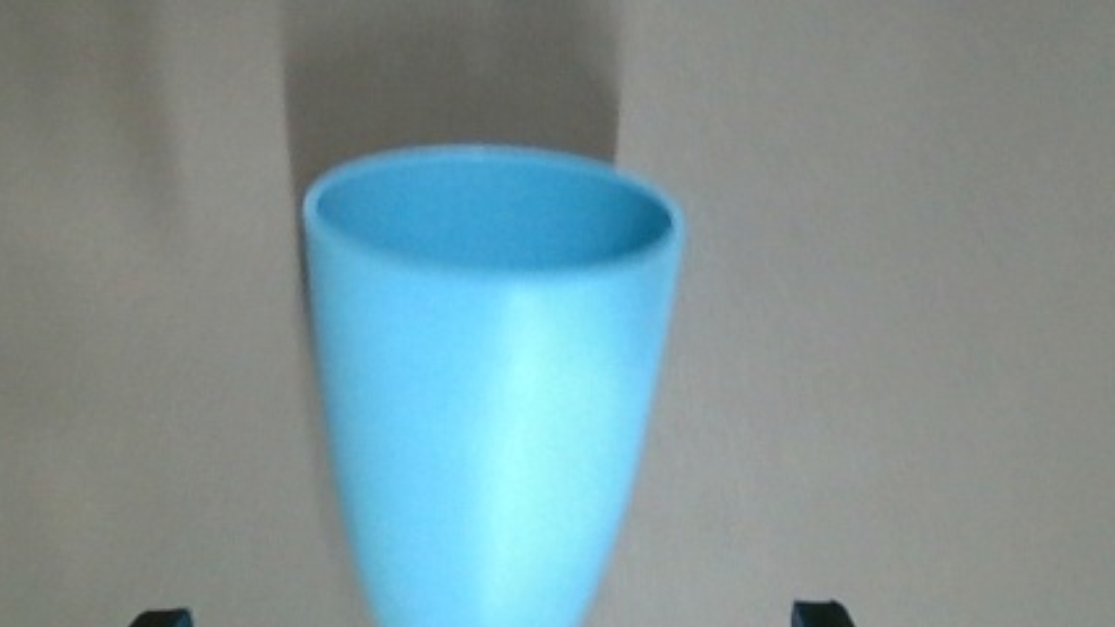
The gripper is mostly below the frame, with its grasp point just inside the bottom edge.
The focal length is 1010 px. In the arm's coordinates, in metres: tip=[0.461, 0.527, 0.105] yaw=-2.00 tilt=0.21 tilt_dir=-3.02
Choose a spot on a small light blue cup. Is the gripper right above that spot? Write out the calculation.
Small light blue cup: pixel (489, 283)
Where the gripper would land: (481, 475)
Gap right in the image ≈ 0.003 m
Gap up in the image ≈ 0.044 m
Image right, in the arm's axes = (cos(yaw), sin(yaw)) = (cos(-2.00), sin(-2.00)) = (-0.416, -0.909)
Image up, in the arm's axes = (-sin(yaw), cos(yaw)) = (0.909, -0.416)
Move = gap right * image right + gap up * image up = 0.003 * (-0.416, -0.909) + 0.044 * (0.909, -0.416) = (0.039, -0.021) m
New position = tip + move = (0.461, 0.527) + (0.039, -0.021) = (0.500, 0.506) m
Length of the move = sqrt(0.039^2 + (-0.021)^2) = 0.044 m
Lined up (within 0.02 m)? 0.044 >= 0.02, so no
